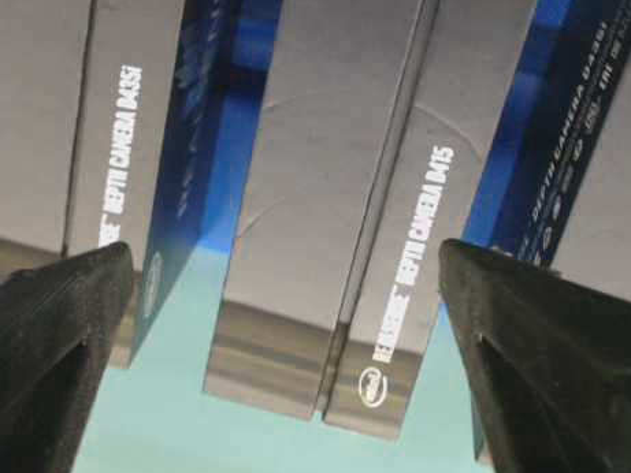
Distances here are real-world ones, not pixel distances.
Between point (x=91, y=332) and point (x=193, y=353), the distance is 23.3 cm.
From the lens, point (x=238, y=369) is about 23.3 cm away.
Of point (x=91, y=332) and point (x=403, y=365), the shallower in depth is point (x=91, y=332).
Between point (x=193, y=353) and point (x=263, y=164), the more distant from the lens is point (x=193, y=353).
From where the picture was taken, point (x=93, y=7) is about 20.3 cm away.
